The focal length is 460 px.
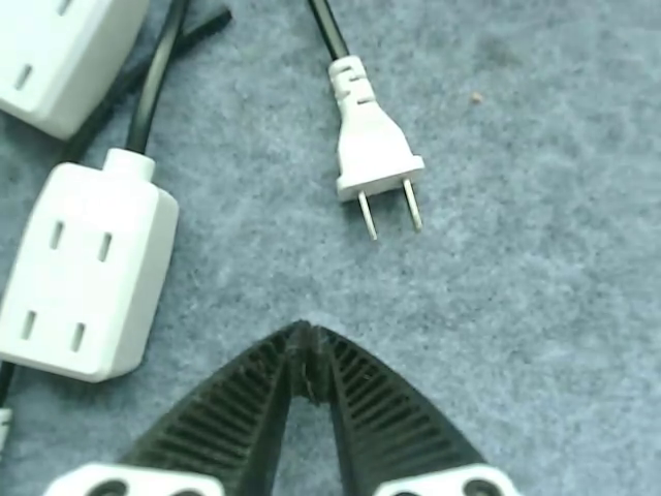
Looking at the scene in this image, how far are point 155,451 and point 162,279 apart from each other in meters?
0.054

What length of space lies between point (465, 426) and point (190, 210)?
3.83 inches

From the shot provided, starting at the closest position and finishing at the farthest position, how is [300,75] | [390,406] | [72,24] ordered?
[390,406] → [72,24] → [300,75]

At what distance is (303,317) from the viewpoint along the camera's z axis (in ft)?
0.425

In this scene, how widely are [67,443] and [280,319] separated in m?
0.064

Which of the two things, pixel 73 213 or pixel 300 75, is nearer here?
pixel 73 213

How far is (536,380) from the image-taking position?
0.130 metres

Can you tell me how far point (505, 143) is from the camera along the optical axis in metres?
0.136

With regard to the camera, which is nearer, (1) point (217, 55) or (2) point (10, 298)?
(2) point (10, 298)

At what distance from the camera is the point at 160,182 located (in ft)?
0.437

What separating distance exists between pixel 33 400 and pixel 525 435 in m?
0.133

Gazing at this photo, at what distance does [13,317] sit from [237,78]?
85mm

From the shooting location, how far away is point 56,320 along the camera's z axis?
0.356 ft

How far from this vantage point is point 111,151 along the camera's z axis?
122 mm

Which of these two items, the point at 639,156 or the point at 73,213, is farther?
the point at 639,156

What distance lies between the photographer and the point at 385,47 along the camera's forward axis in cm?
13.9

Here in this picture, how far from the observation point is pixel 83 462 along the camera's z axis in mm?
123

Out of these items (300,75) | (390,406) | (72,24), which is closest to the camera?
(390,406)

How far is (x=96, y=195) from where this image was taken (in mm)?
113

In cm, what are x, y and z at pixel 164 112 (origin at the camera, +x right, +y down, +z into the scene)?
(-5.2, -4.0, 13.6)

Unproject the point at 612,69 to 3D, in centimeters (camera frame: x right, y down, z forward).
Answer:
(8.1, -5.4, 14.1)

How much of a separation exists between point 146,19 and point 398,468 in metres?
0.139

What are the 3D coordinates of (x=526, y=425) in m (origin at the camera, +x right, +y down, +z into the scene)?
(0.050, 0.048, 0.128)
